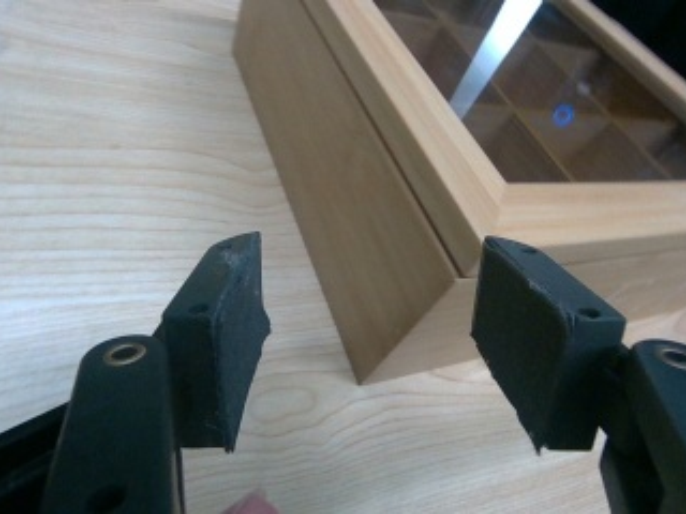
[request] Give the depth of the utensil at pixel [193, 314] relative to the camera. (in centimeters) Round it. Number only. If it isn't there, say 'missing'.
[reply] missing
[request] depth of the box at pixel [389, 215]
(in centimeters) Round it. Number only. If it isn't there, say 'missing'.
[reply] 15
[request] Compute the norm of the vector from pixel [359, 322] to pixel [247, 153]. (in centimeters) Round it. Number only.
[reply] 12
